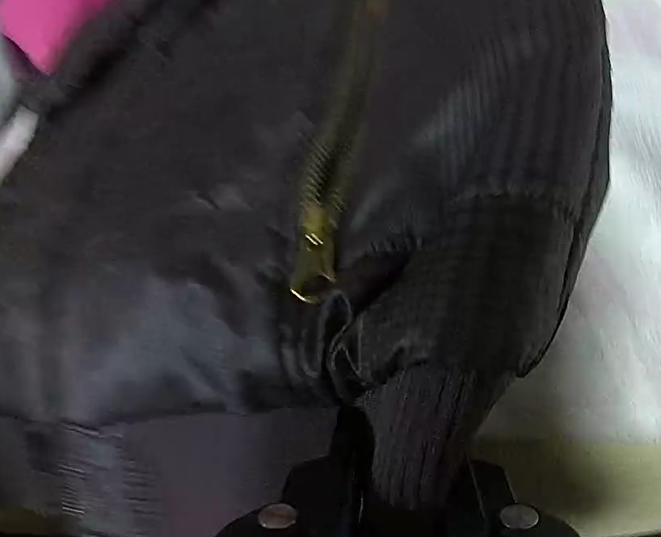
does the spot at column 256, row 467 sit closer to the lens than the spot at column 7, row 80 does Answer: Yes
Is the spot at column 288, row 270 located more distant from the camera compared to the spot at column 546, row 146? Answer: Yes
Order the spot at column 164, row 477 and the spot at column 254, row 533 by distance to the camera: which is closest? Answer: spot at column 254, row 533
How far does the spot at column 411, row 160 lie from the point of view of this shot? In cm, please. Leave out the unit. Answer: 13.5
